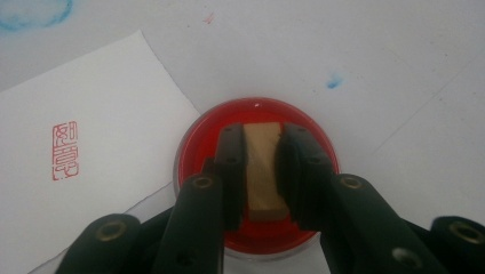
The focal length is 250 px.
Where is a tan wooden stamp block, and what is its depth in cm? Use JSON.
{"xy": [263, 171], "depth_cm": 9.5}
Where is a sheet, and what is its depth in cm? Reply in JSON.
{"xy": [97, 114], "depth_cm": 14.0}
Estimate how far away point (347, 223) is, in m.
0.059
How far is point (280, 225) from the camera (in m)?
0.102
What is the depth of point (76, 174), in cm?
12.6
